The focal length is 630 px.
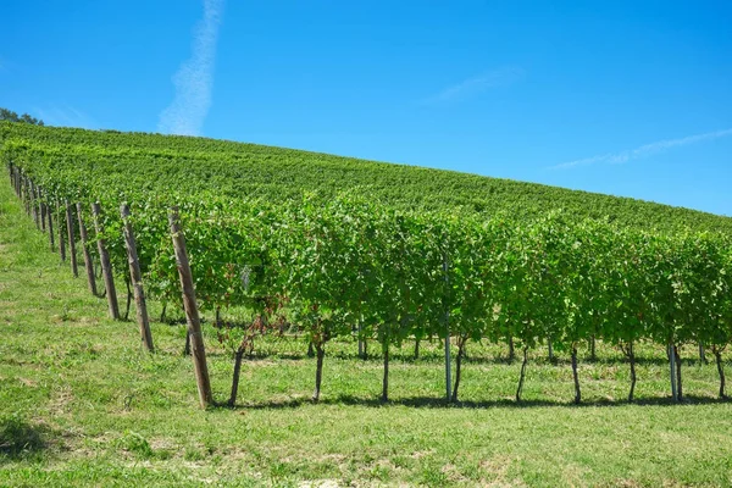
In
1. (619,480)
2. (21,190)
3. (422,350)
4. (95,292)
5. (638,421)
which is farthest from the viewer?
(21,190)

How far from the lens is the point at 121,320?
16484 millimetres

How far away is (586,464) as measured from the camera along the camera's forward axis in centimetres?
755

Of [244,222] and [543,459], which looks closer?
[543,459]

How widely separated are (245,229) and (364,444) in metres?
6.14

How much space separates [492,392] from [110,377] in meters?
7.24

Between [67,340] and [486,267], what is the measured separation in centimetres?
909

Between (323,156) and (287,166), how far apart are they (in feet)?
52.3

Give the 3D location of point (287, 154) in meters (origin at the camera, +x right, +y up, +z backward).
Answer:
(-8.36, 9.52, -67.12)

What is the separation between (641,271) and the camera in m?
13.7

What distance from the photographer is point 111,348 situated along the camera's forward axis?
44.0 feet

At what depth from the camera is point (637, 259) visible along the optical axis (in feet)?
45.3

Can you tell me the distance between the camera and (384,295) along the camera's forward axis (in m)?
12.0

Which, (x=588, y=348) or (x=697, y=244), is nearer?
(x=697, y=244)

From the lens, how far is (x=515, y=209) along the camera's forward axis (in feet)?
143

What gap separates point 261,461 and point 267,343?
7961 mm

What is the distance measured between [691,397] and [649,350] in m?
4.79

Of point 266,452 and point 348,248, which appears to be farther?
point 348,248

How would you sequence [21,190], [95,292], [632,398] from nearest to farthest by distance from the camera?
[632,398]
[95,292]
[21,190]

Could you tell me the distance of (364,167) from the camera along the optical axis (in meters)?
56.3

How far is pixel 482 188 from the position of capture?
49875 mm

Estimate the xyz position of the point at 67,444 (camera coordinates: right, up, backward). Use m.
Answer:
(-3.87, -2.60, -8.20)

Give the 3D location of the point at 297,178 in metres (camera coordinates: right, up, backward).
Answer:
(-5.33, 5.05, -48.91)
